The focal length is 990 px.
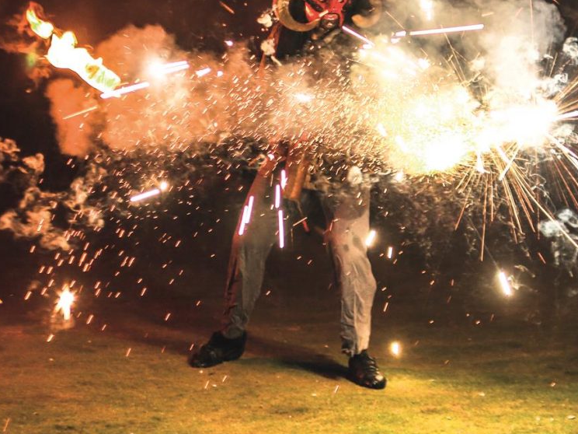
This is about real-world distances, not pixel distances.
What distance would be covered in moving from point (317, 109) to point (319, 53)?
795 mm

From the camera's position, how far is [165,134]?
7.04 metres

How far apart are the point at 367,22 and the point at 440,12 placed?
4110 mm

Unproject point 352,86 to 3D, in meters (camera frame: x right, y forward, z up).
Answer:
(0.38, 5.92, 0.78)

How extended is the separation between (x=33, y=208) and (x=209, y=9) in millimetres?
2908

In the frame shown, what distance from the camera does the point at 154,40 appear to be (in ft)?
24.6

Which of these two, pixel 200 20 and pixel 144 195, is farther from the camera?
pixel 200 20

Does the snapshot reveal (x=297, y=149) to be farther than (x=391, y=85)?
No

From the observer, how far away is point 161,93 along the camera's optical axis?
6853 millimetres

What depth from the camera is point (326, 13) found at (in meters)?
4.94

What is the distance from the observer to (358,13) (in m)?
5.09

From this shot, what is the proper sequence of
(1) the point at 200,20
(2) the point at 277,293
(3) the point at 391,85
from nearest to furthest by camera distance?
1. (3) the point at 391,85
2. (2) the point at 277,293
3. (1) the point at 200,20

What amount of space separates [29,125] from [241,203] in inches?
128

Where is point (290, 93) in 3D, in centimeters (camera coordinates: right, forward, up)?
(1, 586, 73)

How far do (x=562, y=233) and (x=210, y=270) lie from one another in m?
3.53

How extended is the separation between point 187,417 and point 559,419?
63.9 inches

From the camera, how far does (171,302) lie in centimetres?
671

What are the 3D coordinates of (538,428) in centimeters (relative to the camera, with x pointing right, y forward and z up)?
(106, 419, -90)

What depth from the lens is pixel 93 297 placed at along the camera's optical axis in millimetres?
6782

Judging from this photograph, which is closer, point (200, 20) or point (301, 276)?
point (301, 276)

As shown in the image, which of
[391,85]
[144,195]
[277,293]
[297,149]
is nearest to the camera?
[297,149]

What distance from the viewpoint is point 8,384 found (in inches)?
188

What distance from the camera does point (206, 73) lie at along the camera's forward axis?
22.2ft
